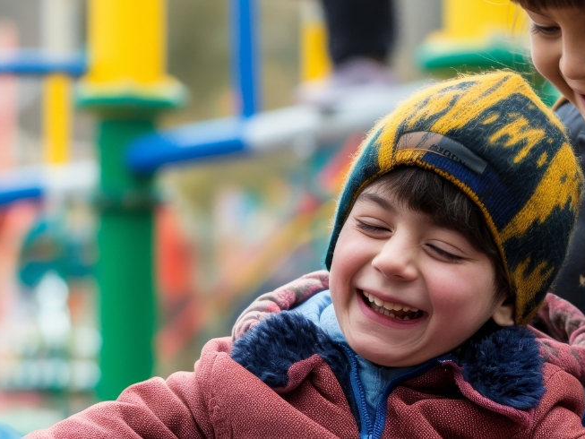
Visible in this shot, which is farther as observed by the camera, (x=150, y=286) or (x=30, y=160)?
(x=30, y=160)

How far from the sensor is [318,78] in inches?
272

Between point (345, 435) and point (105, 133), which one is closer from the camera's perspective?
point (345, 435)

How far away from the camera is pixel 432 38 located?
4171mm

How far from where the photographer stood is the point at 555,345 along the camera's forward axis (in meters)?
1.60

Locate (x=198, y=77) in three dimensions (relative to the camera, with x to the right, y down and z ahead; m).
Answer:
(-0.66, -1.00, 10.02)

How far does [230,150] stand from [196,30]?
4900 mm

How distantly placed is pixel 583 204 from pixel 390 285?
1.59 ft

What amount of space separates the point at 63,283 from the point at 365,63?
5.26 m

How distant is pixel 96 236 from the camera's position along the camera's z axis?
18.1 feet

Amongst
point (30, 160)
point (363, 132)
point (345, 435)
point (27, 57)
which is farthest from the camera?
point (30, 160)

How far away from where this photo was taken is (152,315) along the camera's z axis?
538 cm

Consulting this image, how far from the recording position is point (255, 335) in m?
1.54

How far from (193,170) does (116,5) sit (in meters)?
4.49

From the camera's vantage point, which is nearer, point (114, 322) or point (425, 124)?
point (425, 124)

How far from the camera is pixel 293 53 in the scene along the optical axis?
10.3 metres

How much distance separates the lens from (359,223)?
60.6 inches

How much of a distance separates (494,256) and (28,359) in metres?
7.41

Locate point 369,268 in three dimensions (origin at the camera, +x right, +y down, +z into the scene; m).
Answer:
(0.08, 0.05, 1.51)

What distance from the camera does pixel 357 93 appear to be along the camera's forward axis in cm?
452

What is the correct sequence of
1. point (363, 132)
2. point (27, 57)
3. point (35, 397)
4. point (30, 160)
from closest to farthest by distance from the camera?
point (363, 132) → point (27, 57) → point (35, 397) → point (30, 160)

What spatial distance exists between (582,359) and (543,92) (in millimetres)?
1015

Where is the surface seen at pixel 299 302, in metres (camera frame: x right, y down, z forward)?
(0.01, 0.10, 1.73)
